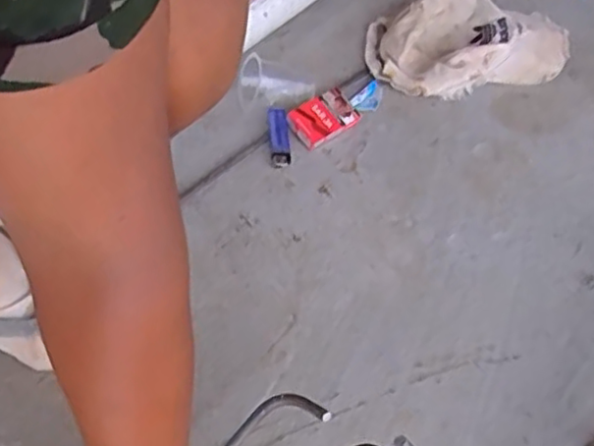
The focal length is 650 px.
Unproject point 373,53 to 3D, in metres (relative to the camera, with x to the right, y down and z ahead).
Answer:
(0.108, -0.242, 0.952)

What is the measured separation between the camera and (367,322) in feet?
2.27

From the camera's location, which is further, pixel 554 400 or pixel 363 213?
pixel 363 213

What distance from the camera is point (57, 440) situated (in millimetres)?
592

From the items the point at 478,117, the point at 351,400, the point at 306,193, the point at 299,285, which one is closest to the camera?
the point at 351,400

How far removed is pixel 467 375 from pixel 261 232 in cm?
27.5

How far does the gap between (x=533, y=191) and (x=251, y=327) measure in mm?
401

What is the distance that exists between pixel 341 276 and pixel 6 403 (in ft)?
1.22

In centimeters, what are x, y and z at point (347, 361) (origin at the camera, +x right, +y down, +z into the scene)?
(5.0, 14.2, 66.5)

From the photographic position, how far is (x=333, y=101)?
86.6 cm

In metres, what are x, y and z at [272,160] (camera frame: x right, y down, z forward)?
(-0.033, -0.078, 0.823)

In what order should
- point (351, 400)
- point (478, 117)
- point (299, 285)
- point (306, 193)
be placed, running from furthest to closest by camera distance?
point (478, 117)
point (306, 193)
point (299, 285)
point (351, 400)

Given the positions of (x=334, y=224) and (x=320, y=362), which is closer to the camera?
(x=320, y=362)

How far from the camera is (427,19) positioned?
98.9cm

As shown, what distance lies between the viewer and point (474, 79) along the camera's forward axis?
0.95 meters

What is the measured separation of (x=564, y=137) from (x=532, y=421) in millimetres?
421

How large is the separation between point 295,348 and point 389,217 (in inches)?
7.94

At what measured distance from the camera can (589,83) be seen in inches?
38.32

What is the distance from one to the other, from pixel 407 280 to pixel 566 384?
18.9 centimetres

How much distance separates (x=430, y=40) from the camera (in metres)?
1.00

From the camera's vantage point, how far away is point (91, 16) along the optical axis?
8.57 inches

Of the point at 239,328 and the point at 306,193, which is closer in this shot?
the point at 239,328

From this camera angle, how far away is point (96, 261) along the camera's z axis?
287 millimetres
